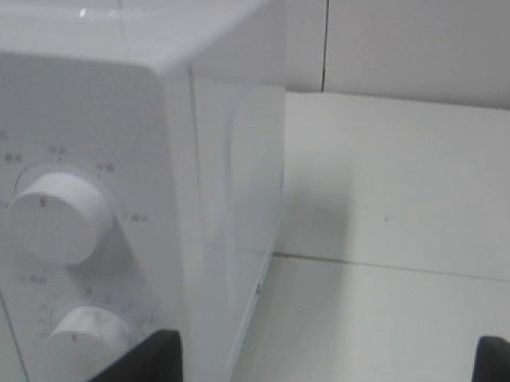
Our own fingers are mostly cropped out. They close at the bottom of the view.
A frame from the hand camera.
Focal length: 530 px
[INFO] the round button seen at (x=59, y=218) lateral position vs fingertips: Left: 107 mm.
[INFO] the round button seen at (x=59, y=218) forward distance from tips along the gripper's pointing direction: 101 mm.
